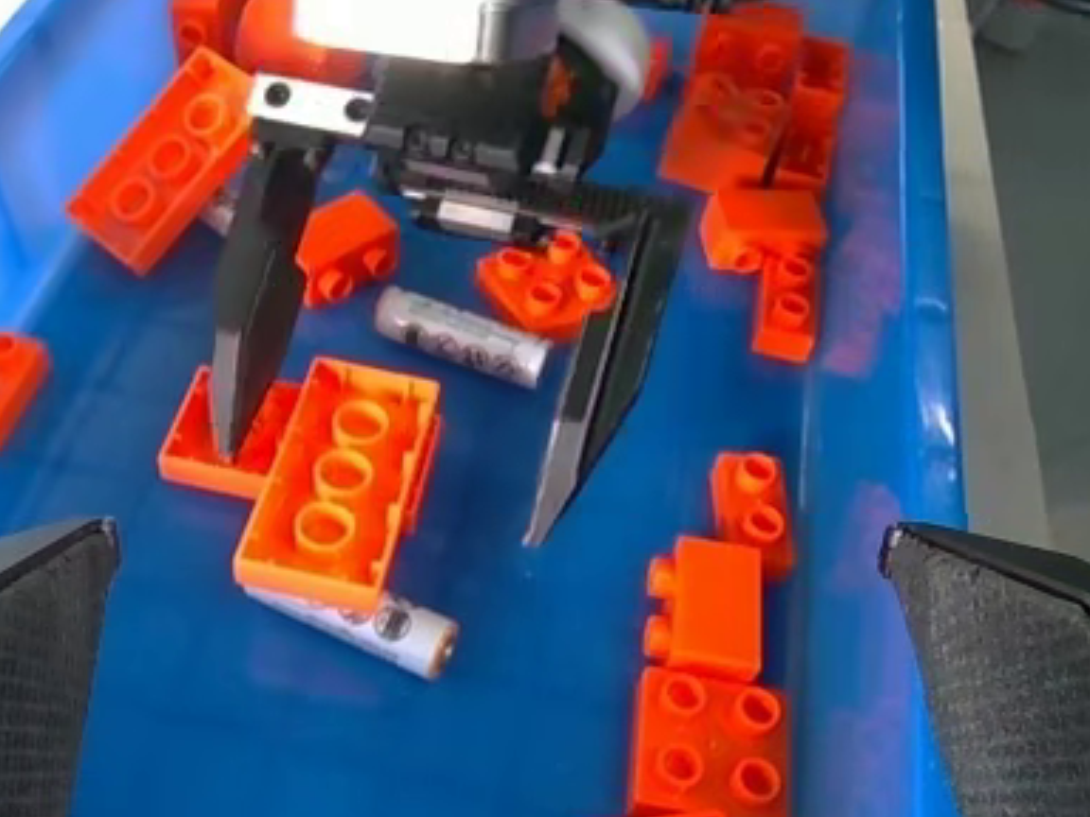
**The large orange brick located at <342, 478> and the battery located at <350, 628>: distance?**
That's roughly 3.3cm.

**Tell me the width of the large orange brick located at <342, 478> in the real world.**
Roughly 3.2cm.

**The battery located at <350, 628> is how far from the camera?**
Estimated at 23.1cm.

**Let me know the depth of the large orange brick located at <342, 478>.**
24.1cm, roughly.

